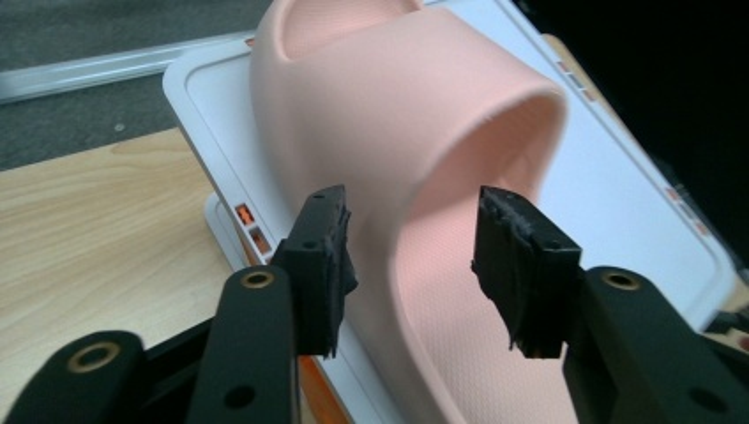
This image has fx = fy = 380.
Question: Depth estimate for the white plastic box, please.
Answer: 0.230 m

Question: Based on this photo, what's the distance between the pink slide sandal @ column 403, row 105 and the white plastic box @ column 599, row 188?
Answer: 0.159 m

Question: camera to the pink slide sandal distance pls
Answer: 0.136 m

